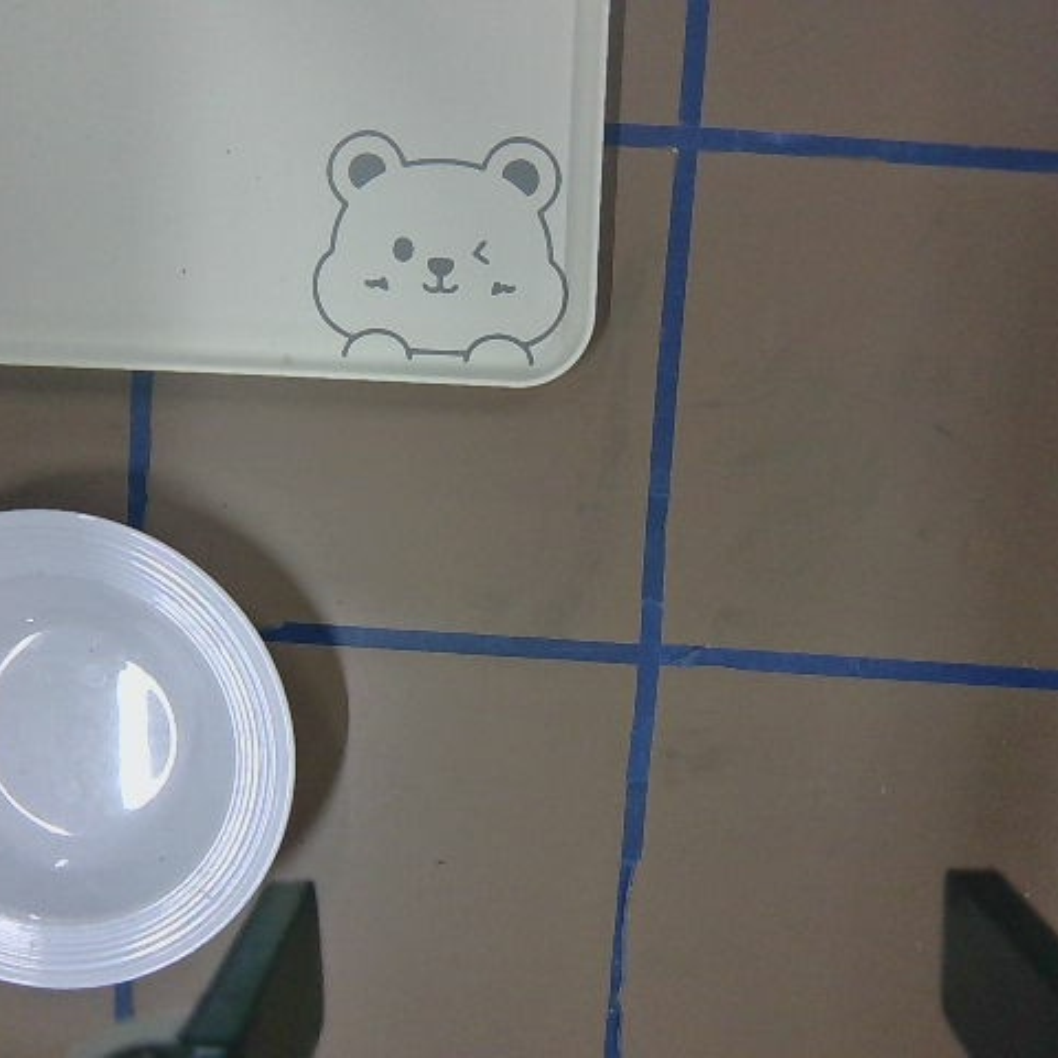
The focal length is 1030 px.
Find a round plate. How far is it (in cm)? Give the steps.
Location: (47, 770)
Edges: (67, 512), (67, 988)
Apparent size = 988 - 512 = 476 px
True size: about 22.2 cm
Depth = focal length * true size / apparent size = 1030 * 22.2 / 476 = 48.0 cm
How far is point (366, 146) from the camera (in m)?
0.46
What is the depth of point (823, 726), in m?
0.49
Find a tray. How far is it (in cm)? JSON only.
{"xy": [170, 177], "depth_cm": 46.1}
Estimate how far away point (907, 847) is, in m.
0.50
